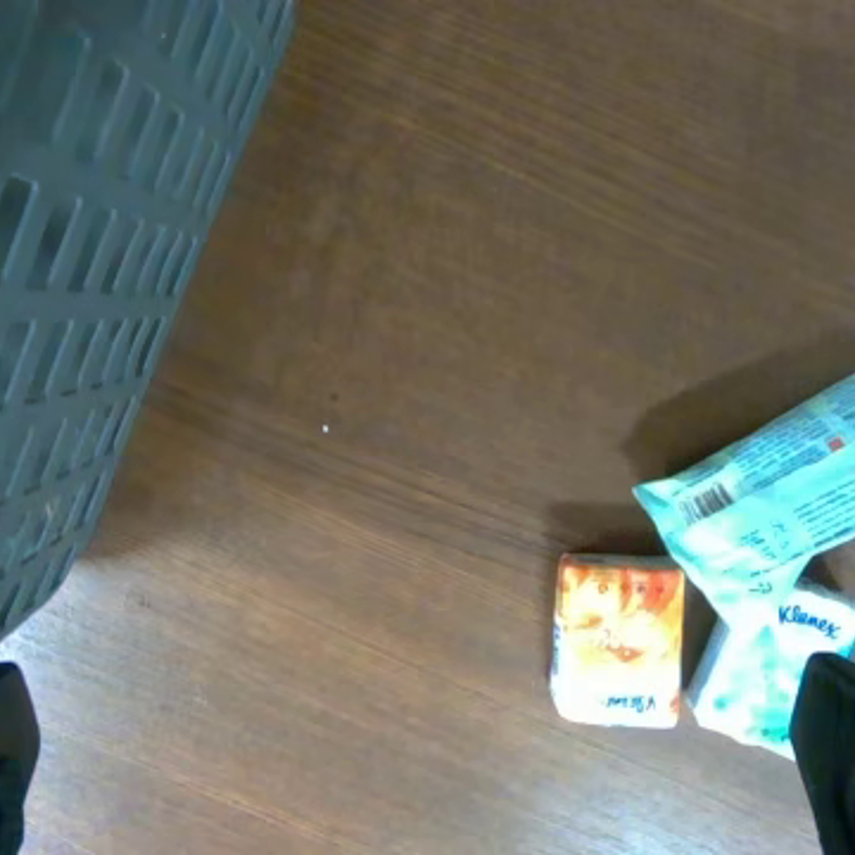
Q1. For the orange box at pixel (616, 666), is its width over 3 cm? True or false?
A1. true

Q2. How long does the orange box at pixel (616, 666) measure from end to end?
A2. about 7.8 cm

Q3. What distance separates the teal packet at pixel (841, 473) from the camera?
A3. about 32.0 cm

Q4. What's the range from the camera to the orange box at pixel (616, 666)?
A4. about 34.7 cm

